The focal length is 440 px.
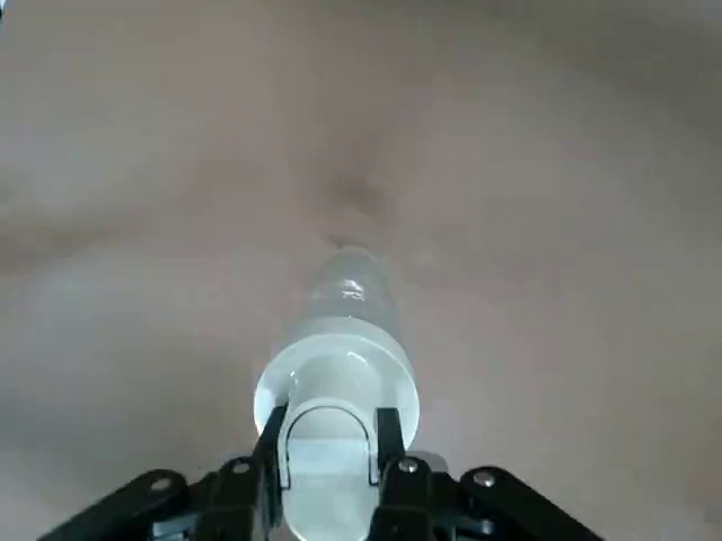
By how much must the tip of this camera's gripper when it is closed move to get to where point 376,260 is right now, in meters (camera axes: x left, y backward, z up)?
(-0.021, -0.255, 0.065)

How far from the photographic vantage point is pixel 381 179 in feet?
1.34

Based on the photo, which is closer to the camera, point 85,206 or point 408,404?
point 408,404

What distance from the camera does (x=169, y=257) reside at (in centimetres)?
43.5

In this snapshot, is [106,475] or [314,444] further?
[106,475]

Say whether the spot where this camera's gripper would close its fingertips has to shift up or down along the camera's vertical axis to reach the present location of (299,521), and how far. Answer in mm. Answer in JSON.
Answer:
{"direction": "down", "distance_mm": 18}

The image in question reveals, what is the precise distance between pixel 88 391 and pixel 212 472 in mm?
450

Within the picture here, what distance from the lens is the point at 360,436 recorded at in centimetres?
12.5

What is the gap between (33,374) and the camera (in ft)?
1.54

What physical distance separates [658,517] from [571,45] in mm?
482

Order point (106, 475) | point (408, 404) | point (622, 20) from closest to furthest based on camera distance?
point (408, 404), point (622, 20), point (106, 475)

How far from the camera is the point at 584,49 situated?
0.38m

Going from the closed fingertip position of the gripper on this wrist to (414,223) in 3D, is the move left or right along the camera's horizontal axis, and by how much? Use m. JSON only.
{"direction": "right", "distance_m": 0.058}

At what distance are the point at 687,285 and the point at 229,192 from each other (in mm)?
444

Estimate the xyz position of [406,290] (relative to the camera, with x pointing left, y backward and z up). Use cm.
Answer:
(-4.3, -42.7, -1.7)

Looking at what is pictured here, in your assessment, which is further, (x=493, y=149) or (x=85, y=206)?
(x=85, y=206)

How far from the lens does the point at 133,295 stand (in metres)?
0.45

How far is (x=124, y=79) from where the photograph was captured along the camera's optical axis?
404 millimetres

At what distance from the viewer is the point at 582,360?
1.410ft

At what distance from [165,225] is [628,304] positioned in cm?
45.7

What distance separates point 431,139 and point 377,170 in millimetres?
57

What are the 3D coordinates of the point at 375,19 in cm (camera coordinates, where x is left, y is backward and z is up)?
(-1.1, -38.2, 22.3)

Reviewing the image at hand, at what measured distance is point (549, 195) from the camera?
402 mm

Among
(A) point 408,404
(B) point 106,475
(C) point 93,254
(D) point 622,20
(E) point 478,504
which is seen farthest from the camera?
(B) point 106,475

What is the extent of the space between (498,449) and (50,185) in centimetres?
52.6

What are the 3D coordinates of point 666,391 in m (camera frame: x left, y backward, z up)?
(-0.302, -0.431, -0.119)

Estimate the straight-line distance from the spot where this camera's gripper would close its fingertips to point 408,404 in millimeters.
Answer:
27
